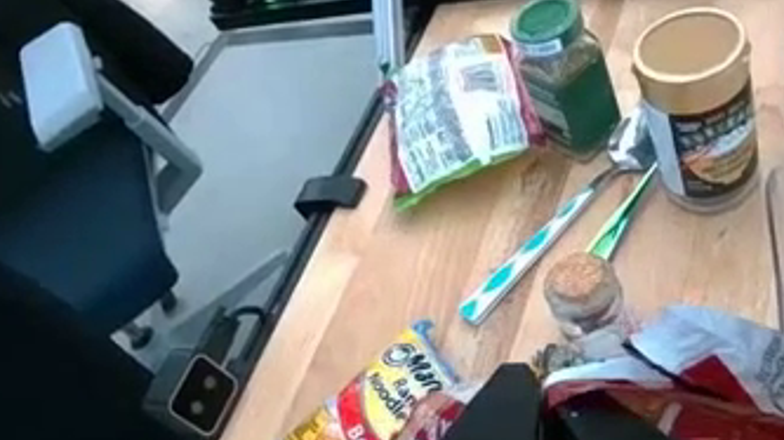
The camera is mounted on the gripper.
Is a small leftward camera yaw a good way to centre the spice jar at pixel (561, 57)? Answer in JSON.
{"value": "no"}
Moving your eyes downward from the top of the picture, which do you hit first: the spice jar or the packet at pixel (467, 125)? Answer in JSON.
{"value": "the spice jar"}
